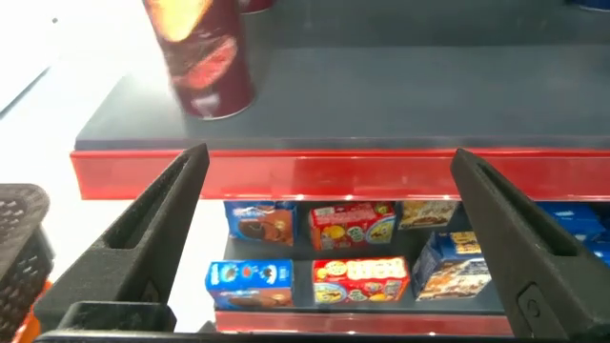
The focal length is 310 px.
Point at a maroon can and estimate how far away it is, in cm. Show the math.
Location: (202, 57)
Opposite edges: (166, 61), (244, 50)
Apparent size = sqrt((244 - 166)**2 + (61 - 50)**2) = 79 px
Physical size ~ 5.7 cm
Distance = focal length * physical size / apparent size = 310 * 5.7 / 79 = 22.4 cm
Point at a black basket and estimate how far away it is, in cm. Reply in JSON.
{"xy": [19, 248], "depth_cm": 25.5}
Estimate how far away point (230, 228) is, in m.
0.619
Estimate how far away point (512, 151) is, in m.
0.230
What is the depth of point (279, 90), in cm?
28.1
